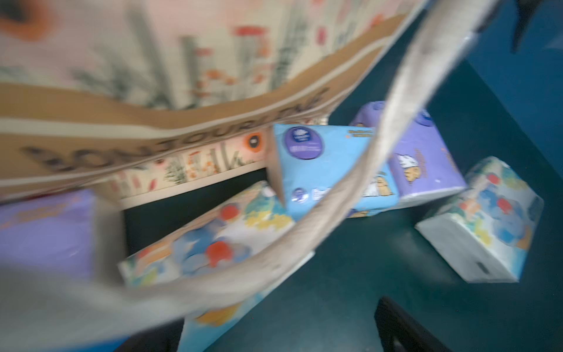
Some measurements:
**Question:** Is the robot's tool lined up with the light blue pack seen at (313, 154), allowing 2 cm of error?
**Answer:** no

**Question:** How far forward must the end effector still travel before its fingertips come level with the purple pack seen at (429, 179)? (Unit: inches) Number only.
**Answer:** 5.7

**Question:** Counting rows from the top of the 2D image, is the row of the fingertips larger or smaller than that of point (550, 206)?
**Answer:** larger

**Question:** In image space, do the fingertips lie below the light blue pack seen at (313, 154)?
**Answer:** yes

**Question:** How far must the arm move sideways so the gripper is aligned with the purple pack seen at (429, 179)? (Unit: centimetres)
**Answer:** 17.7 to the right

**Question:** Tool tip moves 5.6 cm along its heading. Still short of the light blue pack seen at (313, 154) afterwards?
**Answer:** yes

